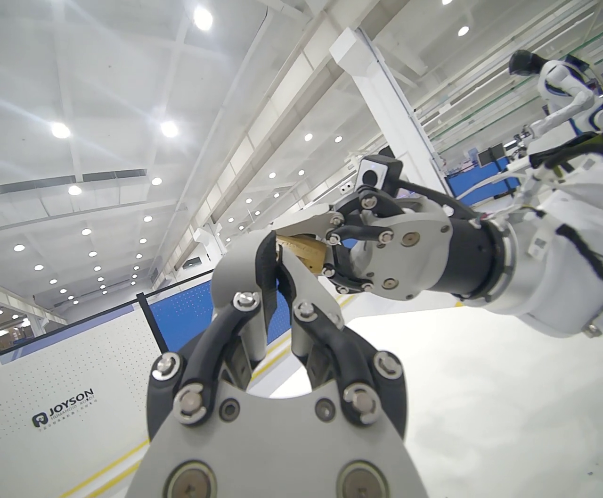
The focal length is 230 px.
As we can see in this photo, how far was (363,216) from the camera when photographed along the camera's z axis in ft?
0.582

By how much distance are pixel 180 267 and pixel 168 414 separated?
7795mm

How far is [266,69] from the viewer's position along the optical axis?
378.9 centimetres

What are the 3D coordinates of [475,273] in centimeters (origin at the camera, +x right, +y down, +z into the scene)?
(17.2, 2.0, 19.6)

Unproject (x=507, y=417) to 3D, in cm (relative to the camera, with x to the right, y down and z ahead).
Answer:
(25.2, 18.8, 22.9)

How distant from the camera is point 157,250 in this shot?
7091 millimetres

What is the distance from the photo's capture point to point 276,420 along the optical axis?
0.062 metres

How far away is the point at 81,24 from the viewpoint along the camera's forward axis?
1.987 metres

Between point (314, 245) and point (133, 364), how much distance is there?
2.118 meters

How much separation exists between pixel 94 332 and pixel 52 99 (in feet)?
10.115

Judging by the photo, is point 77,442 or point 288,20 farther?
point 288,20

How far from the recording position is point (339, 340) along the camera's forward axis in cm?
8.3

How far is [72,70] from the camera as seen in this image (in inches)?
94.09

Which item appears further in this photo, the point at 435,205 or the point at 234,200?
the point at 234,200

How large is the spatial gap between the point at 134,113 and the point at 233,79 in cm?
168.6

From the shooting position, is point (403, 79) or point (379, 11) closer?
point (379, 11)

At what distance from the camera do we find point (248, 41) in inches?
125.09

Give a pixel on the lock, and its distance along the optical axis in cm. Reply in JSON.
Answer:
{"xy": [305, 252], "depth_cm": 17.5}
